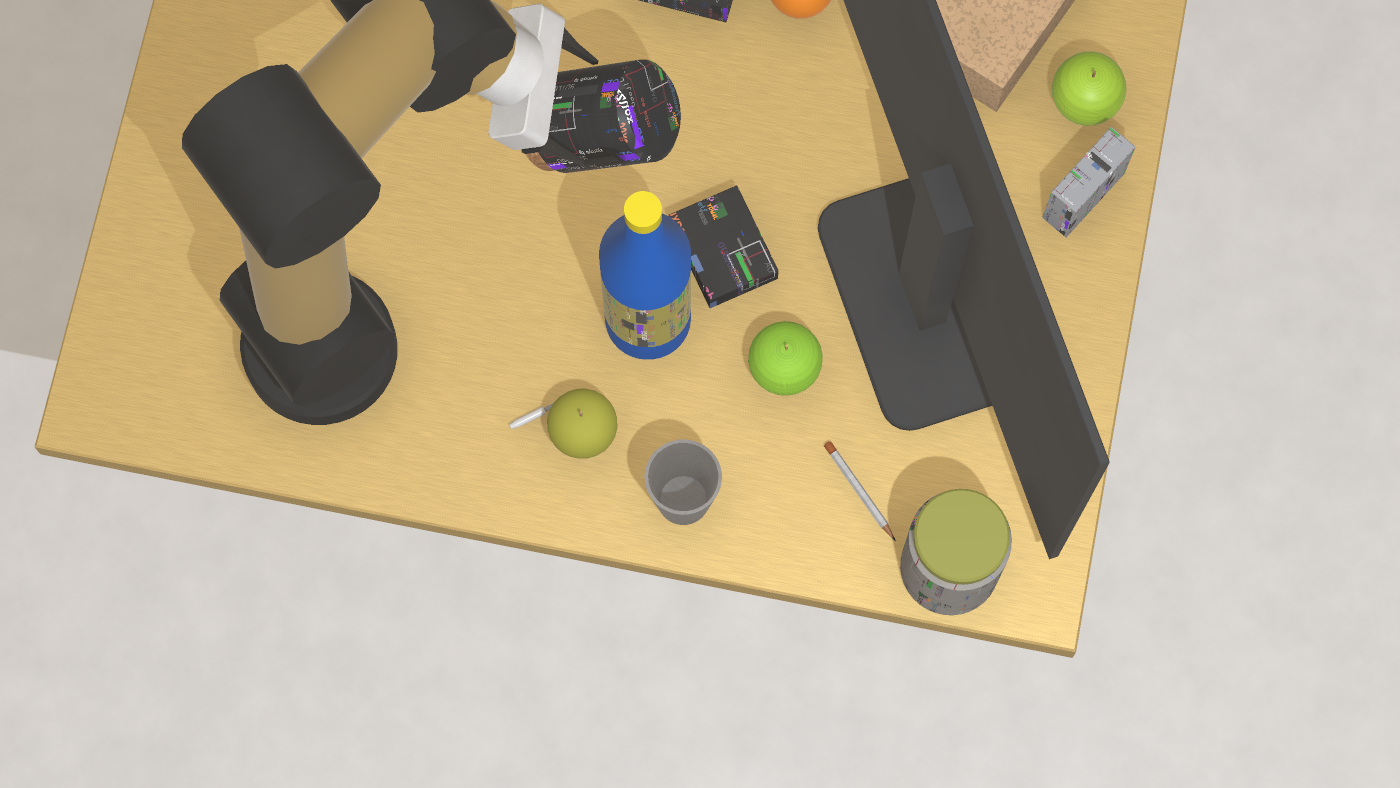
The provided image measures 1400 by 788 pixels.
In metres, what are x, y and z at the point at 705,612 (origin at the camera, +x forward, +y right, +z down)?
(3.355, 0.006, 0.240)

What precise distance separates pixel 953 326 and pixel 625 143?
13.72 inches

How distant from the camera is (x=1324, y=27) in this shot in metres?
3.538

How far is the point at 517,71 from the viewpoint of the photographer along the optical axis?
248.5 cm

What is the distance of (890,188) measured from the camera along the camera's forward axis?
272.1 centimetres

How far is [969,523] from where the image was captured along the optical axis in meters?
2.515

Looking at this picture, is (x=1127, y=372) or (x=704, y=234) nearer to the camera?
(x=704, y=234)

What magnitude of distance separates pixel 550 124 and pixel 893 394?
15.08 inches

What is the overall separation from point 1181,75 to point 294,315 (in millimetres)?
1412

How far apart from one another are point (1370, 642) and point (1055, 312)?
84.5 centimetres

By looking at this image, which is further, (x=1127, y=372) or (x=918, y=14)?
(x=1127, y=372)

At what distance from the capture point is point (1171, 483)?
3.395 meters

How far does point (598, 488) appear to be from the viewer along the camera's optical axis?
2.658 meters

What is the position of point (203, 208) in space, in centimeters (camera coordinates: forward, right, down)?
(272.5, -44.3, -16.5)

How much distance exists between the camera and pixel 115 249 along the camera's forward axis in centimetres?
271.4

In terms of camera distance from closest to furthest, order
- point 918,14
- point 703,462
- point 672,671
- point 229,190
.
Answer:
point 229,190 < point 918,14 < point 703,462 < point 672,671

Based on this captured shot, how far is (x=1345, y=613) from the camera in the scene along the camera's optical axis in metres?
3.357
